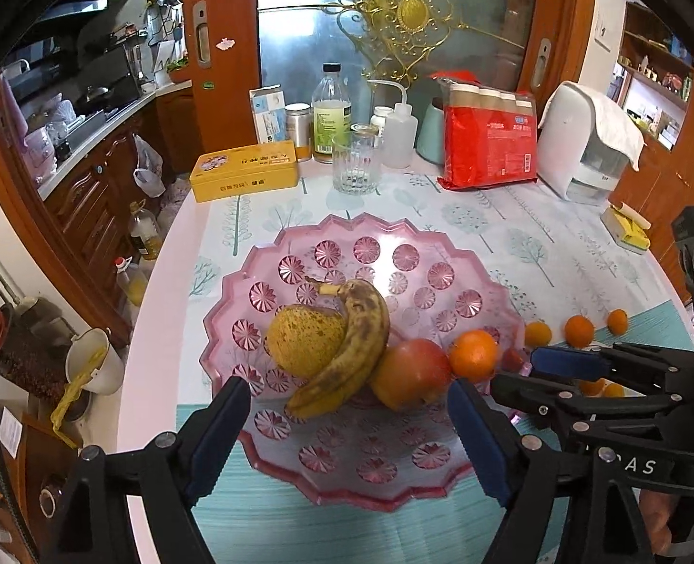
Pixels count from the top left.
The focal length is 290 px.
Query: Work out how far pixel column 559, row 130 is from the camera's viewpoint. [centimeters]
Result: ~48.9 centimeters.
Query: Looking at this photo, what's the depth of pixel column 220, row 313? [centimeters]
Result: ~23.8 centimeters.
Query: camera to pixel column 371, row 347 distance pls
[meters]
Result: ~0.211 meters.
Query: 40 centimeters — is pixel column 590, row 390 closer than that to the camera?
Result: Yes.
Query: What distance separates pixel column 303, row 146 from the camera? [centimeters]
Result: ~52.8 centimeters.
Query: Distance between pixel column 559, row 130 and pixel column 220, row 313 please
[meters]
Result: ~0.767 meters.
